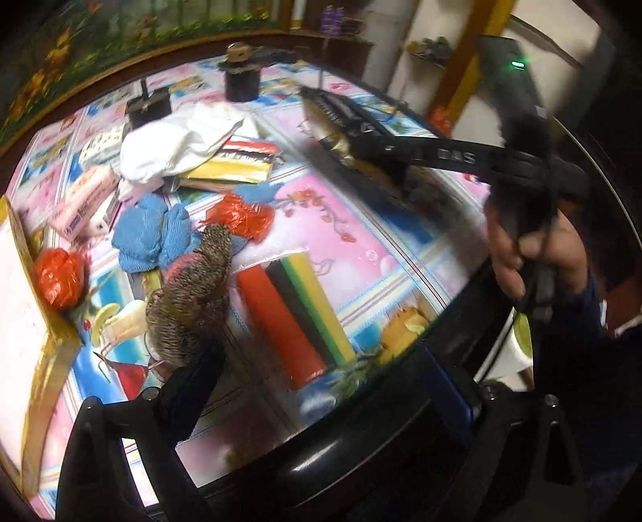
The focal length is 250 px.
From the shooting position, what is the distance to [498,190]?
0.459 ft

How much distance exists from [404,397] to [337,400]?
0.159 ft

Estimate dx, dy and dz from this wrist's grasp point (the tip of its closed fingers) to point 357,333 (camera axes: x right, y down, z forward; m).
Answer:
(0.026, 0.009, 0.038)

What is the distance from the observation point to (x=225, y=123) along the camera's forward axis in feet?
0.598

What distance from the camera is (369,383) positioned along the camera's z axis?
0.152 metres

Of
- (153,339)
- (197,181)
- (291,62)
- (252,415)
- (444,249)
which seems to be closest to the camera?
(153,339)

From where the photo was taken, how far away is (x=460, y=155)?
0.374 feet

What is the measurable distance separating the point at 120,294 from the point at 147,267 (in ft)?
0.132

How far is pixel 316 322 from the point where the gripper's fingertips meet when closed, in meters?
0.030

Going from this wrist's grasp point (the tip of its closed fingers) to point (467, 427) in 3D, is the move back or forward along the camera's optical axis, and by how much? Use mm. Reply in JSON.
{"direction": "back", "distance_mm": 74}

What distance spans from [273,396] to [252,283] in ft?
0.245

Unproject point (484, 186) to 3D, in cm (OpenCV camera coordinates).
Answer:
(24.9, -12.8, 29.9)

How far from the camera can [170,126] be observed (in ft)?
0.490

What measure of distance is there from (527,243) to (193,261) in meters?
0.218

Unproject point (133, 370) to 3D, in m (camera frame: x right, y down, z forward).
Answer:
(-0.129, 0.068, 0.123)

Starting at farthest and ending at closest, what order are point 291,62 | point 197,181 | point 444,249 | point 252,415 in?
1. point 291,62
2. point 444,249
3. point 197,181
4. point 252,415

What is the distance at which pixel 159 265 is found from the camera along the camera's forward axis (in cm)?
15.0

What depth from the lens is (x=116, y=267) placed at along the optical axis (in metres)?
0.155

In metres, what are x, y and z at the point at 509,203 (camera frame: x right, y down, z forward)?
(0.137, -0.049, 0.136)

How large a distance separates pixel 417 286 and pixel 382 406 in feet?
0.335

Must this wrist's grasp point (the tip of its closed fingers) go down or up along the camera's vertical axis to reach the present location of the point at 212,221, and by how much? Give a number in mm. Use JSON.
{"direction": "up", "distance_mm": 68}

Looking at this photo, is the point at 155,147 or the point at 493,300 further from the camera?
the point at 493,300

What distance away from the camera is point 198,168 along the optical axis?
0.592 ft

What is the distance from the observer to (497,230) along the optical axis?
0.151m

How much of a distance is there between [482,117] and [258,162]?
1.396 m

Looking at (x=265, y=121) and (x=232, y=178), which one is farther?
(x=265, y=121)

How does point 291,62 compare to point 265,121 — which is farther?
point 291,62
